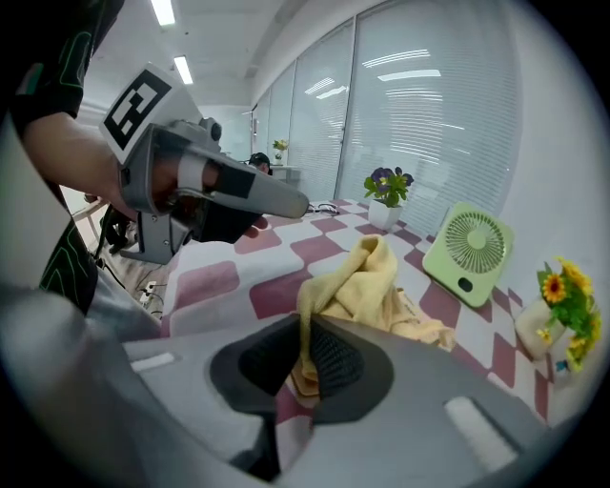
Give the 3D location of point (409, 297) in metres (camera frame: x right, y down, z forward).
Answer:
(0.140, 0.074, 0.165)

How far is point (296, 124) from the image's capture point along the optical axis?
1459 millimetres

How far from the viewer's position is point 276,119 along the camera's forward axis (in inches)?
73.81

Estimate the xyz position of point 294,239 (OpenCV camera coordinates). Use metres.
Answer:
(-0.022, -0.008, 0.269)

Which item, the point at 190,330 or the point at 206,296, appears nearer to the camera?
the point at 190,330

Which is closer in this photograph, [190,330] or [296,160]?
[190,330]

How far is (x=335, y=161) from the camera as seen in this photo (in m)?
1.112

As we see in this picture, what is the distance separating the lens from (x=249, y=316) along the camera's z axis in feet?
0.447

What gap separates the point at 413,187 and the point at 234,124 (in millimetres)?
4002

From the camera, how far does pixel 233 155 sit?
10.097 feet

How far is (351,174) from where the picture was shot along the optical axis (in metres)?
1.017

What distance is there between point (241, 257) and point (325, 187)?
1.246 m

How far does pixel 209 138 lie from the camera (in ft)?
0.334

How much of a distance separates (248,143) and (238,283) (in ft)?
13.560

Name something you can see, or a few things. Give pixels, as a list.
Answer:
- yellow cloth (367, 285)

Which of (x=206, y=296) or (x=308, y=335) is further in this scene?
(x=206, y=296)

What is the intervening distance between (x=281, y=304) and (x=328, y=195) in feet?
4.157

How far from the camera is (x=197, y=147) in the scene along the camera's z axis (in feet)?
0.227
